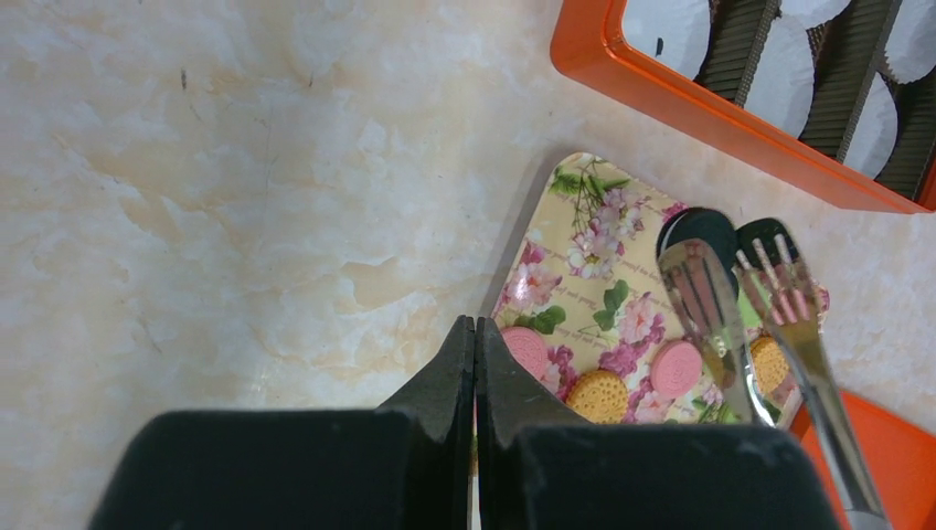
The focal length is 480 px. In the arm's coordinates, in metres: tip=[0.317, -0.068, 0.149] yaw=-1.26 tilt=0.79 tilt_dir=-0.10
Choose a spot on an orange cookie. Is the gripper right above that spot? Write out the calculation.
Orange cookie: pixel (596, 400)
Where the gripper would land: (387, 264)
Error right in the picture ≈ 0.138 m
Error up in the picture ≈ -0.100 m
Picture right, in the arm's axes = (cos(yaw), sin(yaw)) = (cos(-1.26), sin(-1.26)) = (0.306, -0.952)
Picture up, in the arm's axes = (-sin(yaw), cos(yaw)) = (0.952, 0.306)
Move = error right × picture right + error up × picture up = 0.138 × (0.306, -0.952) + (-0.100) × (0.952, 0.306) = (-0.053, -0.162) m
Goal = tip + move = (0.317, -0.068) + (-0.053, -0.162) = (0.264, -0.230) m
Distance to move = √((-0.053)² + (-0.162)²) = 0.170 m
Lined up (within 0.02 m)? 0.170 ≥ 0.02, so no
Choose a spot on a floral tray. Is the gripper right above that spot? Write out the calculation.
Floral tray: pixel (583, 293)
Where the gripper would land: (387, 264)
Error right in the picture ≈ 0.129 m
Error up in the picture ≈ -0.026 m
Picture right, in the arm's axes = (cos(yaw), sin(yaw)) = (cos(-1.26), sin(-1.26)) = (0.306, -0.952)
Picture up, in the arm's axes = (-sin(yaw), cos(yaw)) = (0.952, 0.306)
Move = error right × picture right + error up × picture up = 0.129 × (0.306, -0.952) + (-0.026) × (0.952, 0.306) = (0.015, -0.131) m
Goal = tip + move = (0.317, -0.068) + (0.015, -0.131) = (0.332, -0.199) m
Distance to move = √(0.015² + (-0.131)²) = 0.132 m
Lined up (within 0.02 m)? 0.132 ≥ 0.02, so no
